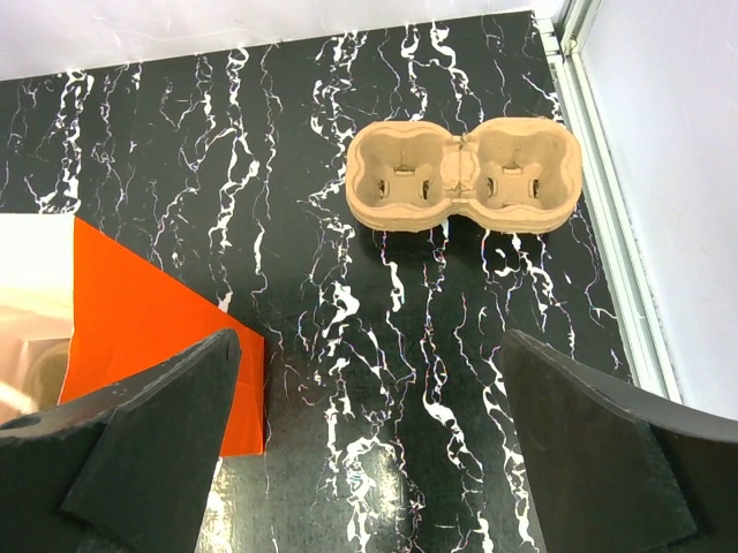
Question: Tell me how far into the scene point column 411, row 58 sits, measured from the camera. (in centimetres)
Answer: 55.0 centimetres

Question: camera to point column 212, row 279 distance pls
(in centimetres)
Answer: 47.8 centimetres

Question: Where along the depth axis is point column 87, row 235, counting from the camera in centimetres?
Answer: 20.4 centimetres

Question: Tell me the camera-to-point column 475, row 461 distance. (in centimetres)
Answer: 40.0 centimetres

